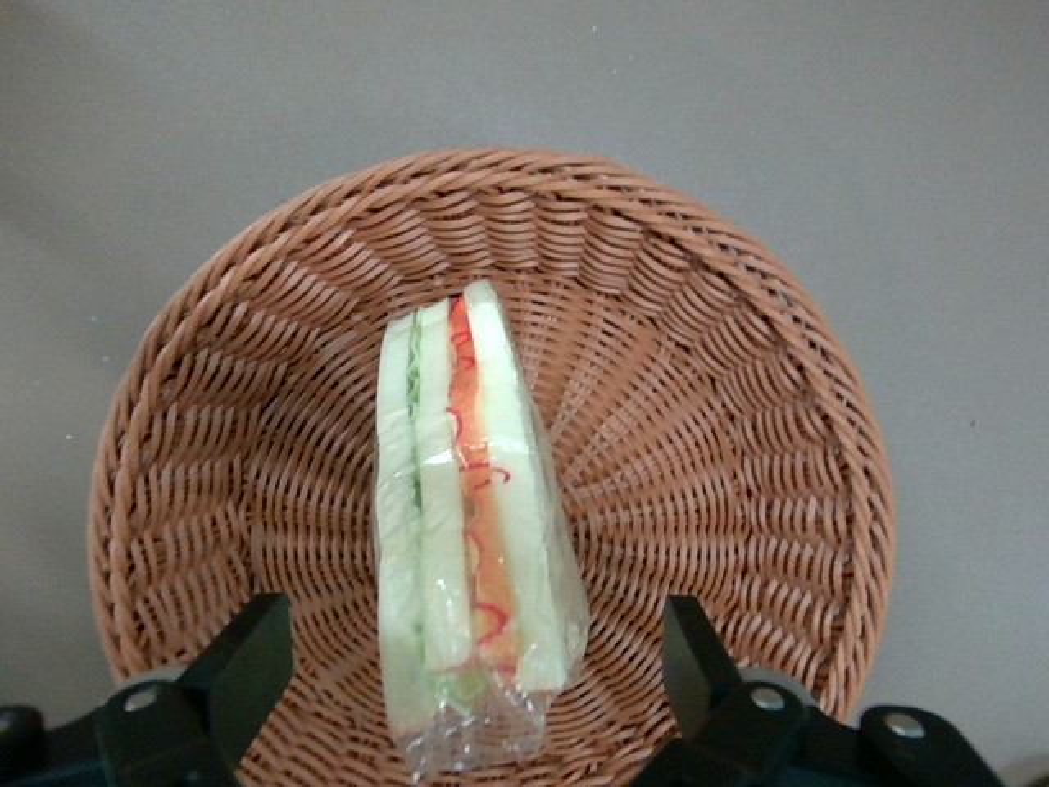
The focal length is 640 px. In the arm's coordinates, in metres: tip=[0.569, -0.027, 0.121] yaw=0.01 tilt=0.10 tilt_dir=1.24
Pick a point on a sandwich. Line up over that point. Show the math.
Sandwich: at (467, 541)
Going straight down, the gripper lands at: (481, 605)
Gap right in the image ≈ -0.004 m
Gap up in the image ≈ 0.013 m
Image right, in the arm's axes = (cos(yaw), sin(yaw)) = (cos(0.01), sin(0.01)) = (1.000, 0.010)
Image up, in the arm's axes = (-sin(yaw), cos(yaw)) = (-0.010, 1.000)
Move = gap right × image right + gap up × image up = -0.004 × (1.000, 0.010) + 0.013 × (-0.010, 1.000) = (-0.004, 0.013) m
Goal = tip + move = (0.569, -0.027) + (-0.004, 0.013) = (0.565, -0.014) m
Length of the move = √((-0.004)² + 0.013²) = 0.014 m
Lined up before moving (within 0.02 m)? 0.014 < 0.02, so yes
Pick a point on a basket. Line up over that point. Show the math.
Basket: at (720, 412)
Going straight down, the gripper lands at: (481, 605)
Gap right in the image ≈ 0.098 m
Gap up in the image ≈ 0.038 m
Image right, in the arm's axes = (cos(yaw), sin(yaw)) = (cos(0.01), sin(0.01)) = (1.000, 0.010)
Image up, in the arm's axes = (-sin(yaw), cos(yaw)) = (-0.010, 1.000)
Move = gap right × image right + gap up × image up = 0.098 × (1.000, 0.010) + 0.038 × (-0.010, 1.000) = (0.098, 0.039) m
Goal = tip + move = (0.569, -0.027) + (0.098, 0.039) = (0.667, 0.012) m
Length of the move = √(0.098² + 0.039²) = 0.105 m
Lined up before moving (within 0.02 m)? 0.105 ≥ 0.02, so no
